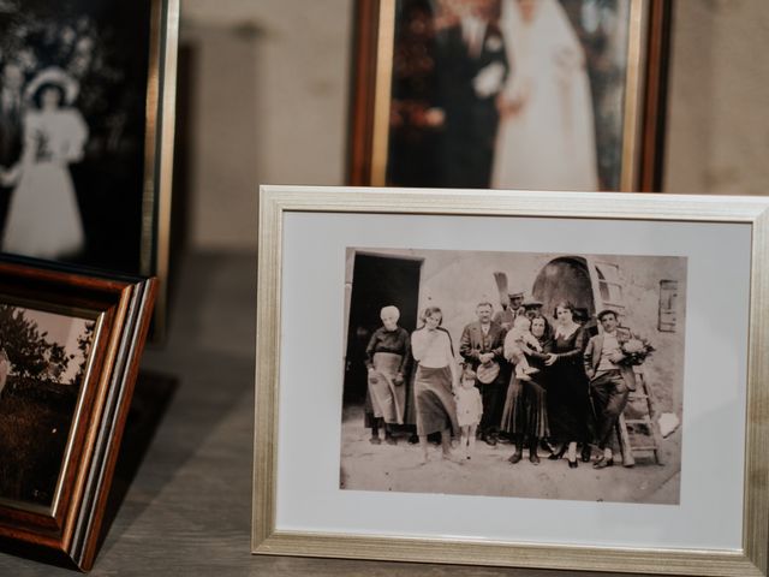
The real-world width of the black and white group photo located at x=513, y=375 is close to 17.0 cm.
